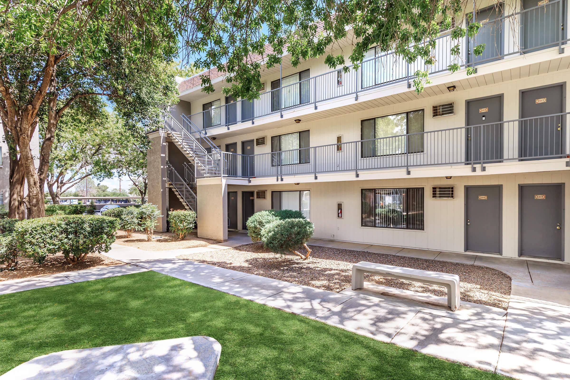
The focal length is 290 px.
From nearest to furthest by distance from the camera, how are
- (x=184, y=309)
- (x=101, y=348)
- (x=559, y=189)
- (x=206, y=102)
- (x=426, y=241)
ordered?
(x=101, y=348) → (x=184, y=309) → (x=559, y=189) → (x=426, y=241) → (x=206, y=102)

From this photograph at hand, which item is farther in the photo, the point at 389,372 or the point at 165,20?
the point at 165,20

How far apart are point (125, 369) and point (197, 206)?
468 inches

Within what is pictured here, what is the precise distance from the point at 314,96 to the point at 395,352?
11.6 metres

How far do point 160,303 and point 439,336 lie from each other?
4.87 m

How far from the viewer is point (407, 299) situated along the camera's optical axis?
232 inches

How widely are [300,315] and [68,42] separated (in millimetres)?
8632

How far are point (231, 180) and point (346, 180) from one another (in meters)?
5.49

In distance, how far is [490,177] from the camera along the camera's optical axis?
32.0 feet

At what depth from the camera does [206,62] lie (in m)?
7.34

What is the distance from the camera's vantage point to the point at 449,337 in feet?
13.8

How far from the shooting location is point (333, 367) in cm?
346

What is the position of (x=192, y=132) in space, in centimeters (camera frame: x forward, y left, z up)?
(1839, 598, 367)

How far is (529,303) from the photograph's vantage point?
562 centimetres

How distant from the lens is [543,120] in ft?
28.1

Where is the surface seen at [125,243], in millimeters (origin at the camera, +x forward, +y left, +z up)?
(12859, 7145, -2407)

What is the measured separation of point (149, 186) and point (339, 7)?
1460cm

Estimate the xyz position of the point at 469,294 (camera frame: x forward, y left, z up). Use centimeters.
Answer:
(623, -402, -227)

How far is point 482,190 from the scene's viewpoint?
9938 mm

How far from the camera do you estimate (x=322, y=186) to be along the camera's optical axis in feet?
45.3

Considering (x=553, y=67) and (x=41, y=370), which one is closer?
(x=41, y=370)

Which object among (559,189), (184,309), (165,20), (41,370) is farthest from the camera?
(559,189)

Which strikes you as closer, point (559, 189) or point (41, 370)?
point (41, 370)
